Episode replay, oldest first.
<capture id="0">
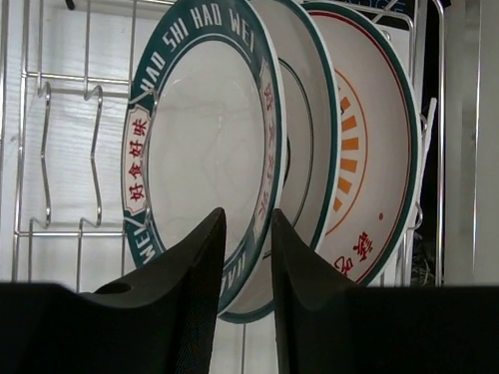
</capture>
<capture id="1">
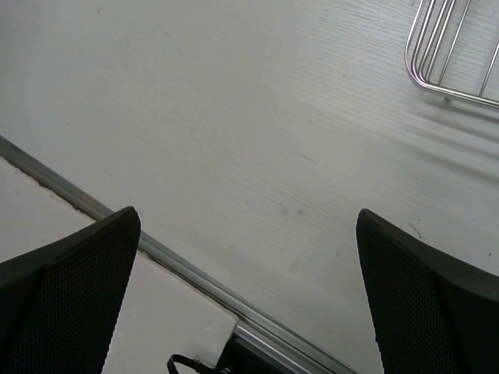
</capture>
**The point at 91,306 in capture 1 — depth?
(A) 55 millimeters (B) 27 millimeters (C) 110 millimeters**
(C)

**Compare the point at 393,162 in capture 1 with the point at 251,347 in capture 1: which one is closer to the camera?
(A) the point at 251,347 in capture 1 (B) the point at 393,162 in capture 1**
(B)

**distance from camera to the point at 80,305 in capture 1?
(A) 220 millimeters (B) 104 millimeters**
(B)

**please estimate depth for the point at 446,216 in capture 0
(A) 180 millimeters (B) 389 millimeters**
(B)

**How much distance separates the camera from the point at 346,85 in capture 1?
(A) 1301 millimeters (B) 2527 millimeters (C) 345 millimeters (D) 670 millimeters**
(C)

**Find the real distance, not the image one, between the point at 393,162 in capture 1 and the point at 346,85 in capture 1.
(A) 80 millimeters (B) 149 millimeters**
(A)

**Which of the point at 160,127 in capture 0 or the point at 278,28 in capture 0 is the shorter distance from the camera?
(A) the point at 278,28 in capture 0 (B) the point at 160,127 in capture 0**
(A)

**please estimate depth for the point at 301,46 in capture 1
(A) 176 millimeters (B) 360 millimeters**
(B)

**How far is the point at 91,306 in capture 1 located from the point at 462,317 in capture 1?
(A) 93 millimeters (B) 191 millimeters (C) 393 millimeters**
(A)

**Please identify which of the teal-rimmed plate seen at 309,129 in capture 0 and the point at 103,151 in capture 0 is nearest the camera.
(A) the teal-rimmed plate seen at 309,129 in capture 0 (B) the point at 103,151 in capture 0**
(A)

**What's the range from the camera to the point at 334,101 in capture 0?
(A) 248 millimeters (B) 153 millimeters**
(B)

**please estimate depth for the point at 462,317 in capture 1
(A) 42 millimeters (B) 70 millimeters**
(B)

